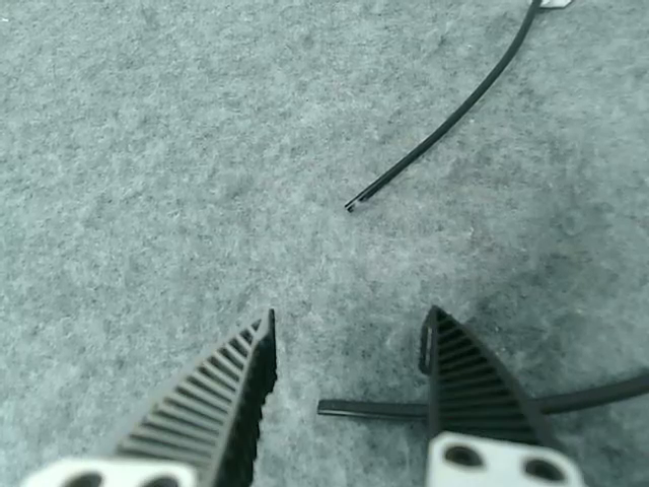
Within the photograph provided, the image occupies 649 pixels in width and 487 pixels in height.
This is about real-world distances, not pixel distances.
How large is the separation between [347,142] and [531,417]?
0.15 meters

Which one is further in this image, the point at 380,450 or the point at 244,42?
the point at 244,42

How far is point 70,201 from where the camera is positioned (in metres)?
0.23

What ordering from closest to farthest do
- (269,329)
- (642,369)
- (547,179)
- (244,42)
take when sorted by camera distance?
(269,329) < (642,369) < (547,179) < (244,42)

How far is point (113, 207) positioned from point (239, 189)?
65 millimetres

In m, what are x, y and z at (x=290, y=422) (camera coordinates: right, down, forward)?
(-0.011, 0.063, 0.163)

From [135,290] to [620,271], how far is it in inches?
7.46

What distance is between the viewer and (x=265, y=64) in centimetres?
23.7

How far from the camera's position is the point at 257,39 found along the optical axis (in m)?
0.25

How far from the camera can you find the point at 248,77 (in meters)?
0.24

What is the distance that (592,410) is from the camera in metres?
0.14

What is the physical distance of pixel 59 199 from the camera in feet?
0.76

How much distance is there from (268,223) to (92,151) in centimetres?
11.2

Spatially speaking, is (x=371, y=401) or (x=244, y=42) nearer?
(x=371, y=401)

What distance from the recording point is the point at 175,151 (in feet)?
0.74

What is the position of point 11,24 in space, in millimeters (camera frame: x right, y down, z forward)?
(-210, -149, 307)

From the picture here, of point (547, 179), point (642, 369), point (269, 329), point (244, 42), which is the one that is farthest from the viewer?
point (244, 42)

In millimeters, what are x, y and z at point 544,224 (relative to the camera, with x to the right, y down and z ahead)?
(83, -7, 172)

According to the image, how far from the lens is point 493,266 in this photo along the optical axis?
17.0cm

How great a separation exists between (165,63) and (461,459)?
252 millimetres

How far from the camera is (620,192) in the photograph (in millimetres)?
170

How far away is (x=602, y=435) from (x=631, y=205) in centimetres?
8.2

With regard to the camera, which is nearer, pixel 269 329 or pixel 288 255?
pixel 269 329
